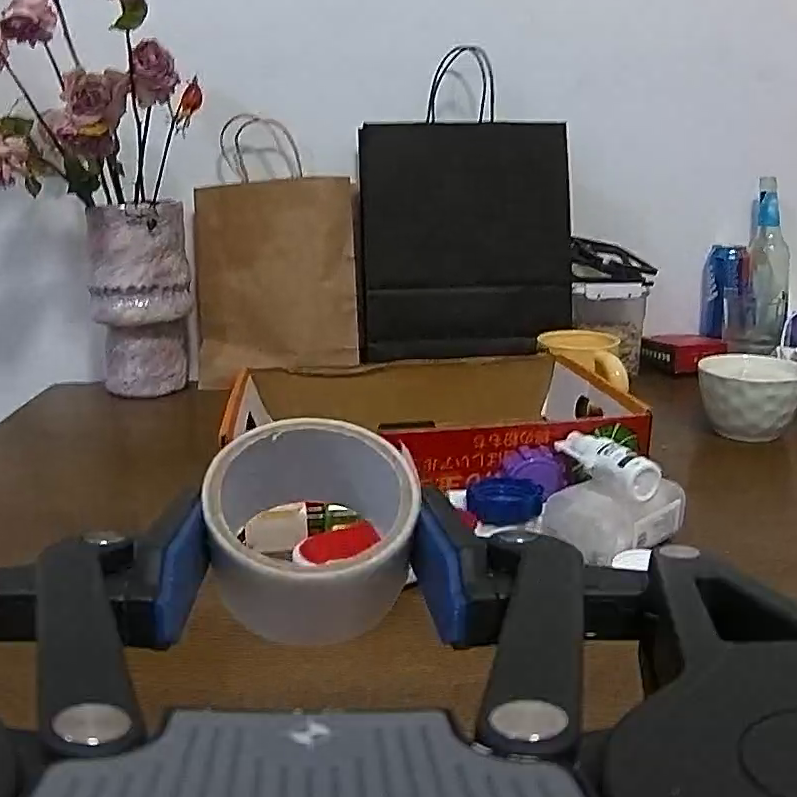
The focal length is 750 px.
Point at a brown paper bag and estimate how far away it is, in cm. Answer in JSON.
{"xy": [278, 276], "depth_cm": 93.6}
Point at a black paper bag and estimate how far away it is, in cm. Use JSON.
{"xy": [463, 241], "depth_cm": 87.6}
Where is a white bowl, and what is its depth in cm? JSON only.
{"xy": [753, 396], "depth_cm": 61.7}
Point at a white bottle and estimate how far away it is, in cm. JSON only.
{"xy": [608, 461], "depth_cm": 46.0}
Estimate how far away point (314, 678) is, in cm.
35.5
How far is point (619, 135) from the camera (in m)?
0.95
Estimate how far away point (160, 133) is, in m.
0.98
